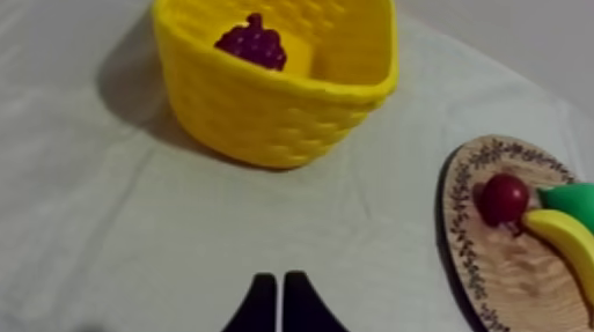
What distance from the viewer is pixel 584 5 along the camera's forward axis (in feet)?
1.808

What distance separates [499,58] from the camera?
647 mm

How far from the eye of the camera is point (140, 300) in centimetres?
28.2

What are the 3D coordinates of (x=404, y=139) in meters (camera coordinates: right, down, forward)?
(0.112, -0.028, 0.456)

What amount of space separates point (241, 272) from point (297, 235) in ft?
0.185

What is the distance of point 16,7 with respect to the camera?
1.420 ft

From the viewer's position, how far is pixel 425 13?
63.1 centimetres

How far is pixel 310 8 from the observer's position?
0.480m

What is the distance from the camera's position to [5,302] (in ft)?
0.814

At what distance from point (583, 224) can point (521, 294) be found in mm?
156

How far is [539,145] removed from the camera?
53.0 cm

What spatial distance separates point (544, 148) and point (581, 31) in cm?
22.9

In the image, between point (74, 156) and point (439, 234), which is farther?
point (439, 234)

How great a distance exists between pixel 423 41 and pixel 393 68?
0.306 meters

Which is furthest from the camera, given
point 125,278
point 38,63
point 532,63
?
point 532,63

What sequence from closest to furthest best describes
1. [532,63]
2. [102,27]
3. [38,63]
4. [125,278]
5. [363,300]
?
[125,278], [363,300], [38,63], [102,27], [532,63]

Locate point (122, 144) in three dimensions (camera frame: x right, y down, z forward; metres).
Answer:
(-0.147, -0.019, 0.358)

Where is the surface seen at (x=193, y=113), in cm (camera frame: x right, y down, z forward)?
(-8.2, -4.2, 34.9)

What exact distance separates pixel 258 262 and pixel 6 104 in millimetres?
273

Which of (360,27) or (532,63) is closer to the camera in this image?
(360,27)

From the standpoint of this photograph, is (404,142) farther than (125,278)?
Yes

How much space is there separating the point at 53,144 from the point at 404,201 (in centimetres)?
31.4

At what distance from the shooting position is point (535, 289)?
385mm
